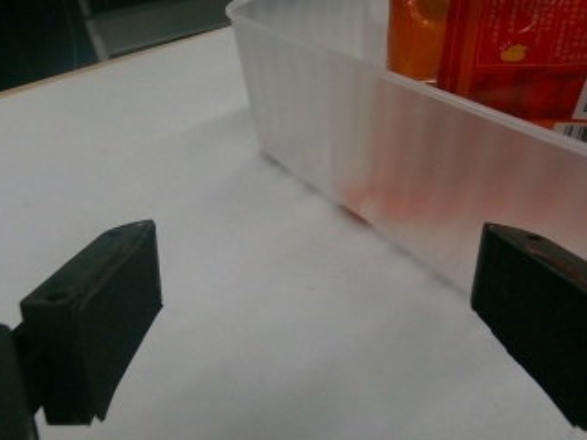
(1) is the spot at pixel [345, 387] nearer to camera compared to the spot at pixel [28, 63]
Solution: Yes.
(2) If you stretched a string from the spot at pixel [367, 28] straight to the spot at pixel [586, 187], how long would it be?
Solution: 8.6 in.
(3) Estimate the camera's range to the spot at pixel [586, 187].
Solution: 4.8 in.
(4) The spot at pixel [367, 28] or the spot at pixel [389, 286]: which one is nearer the camera?
Solution: The spot at pixel [389, 286].
(5) Not the pixel distance, the real one: how far is the spot at pixel [408, 330] from the spot at pixel [398, 94]?
Solution: 4.0 in.
(6) So which is further, the spot at pixel [408, 330] or the spot at pixel [398, 94]?
Solution: The spot at pixel [408, 330].
(7) How far is the spot at pixel [28, 63] located from the spot at pixel [389, 286]?
Solution: 64.5 in.
